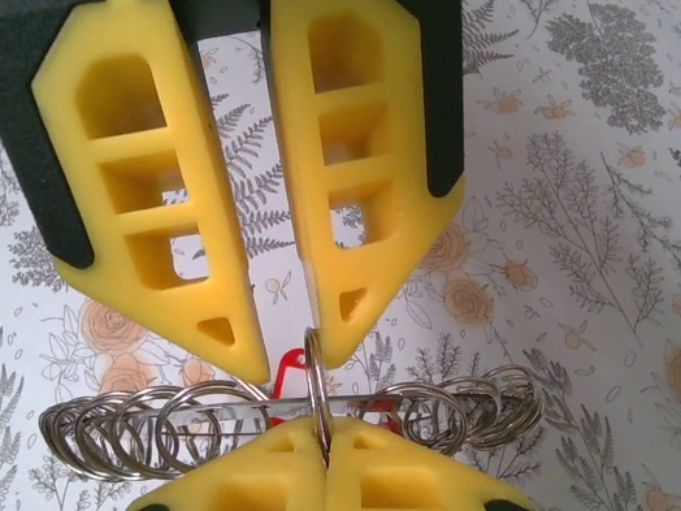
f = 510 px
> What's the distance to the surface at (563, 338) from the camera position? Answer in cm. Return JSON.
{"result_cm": 30.2}
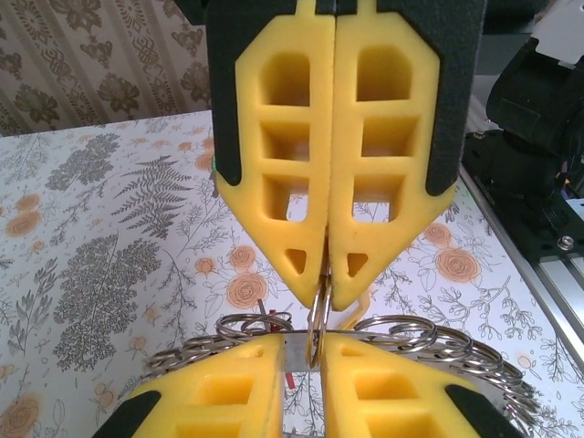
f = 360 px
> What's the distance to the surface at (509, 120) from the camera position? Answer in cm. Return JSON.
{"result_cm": 32.1}
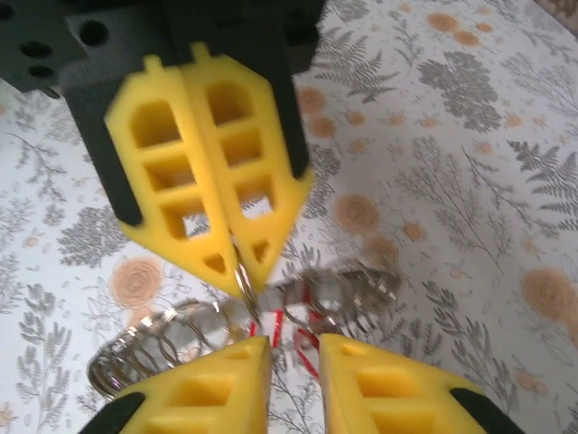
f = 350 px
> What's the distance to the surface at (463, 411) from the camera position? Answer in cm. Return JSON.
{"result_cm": 5.6}
